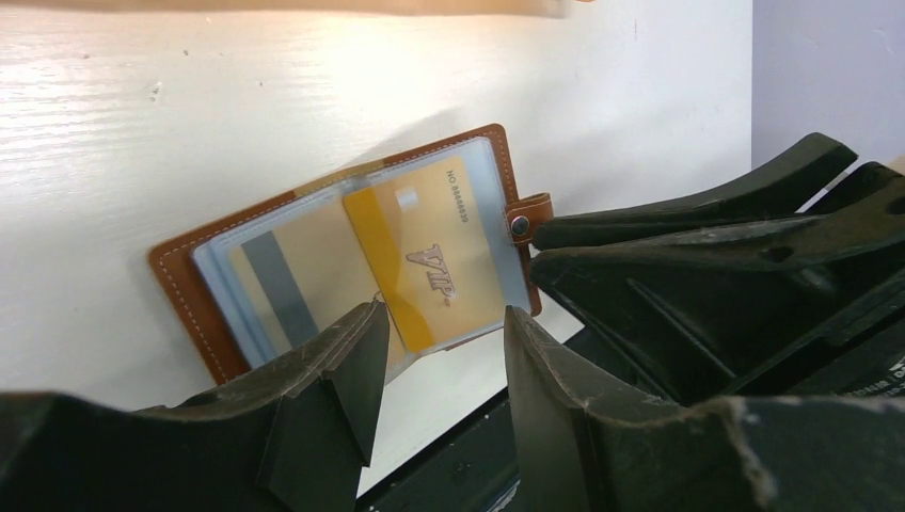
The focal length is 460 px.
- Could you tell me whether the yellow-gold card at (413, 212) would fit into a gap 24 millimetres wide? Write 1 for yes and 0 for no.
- 0
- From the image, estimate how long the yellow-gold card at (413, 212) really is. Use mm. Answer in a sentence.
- The length of the yellow-gold card at (413, 212) is about 85 millimetres.
